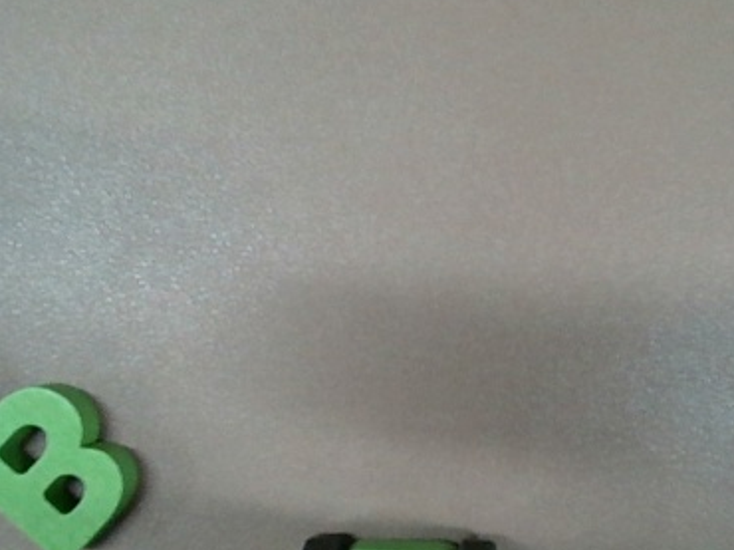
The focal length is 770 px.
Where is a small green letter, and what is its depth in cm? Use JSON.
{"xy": [64, 495], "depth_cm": 15.4}
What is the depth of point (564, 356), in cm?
16.1
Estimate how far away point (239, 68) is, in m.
0.157
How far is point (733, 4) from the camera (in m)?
0.162
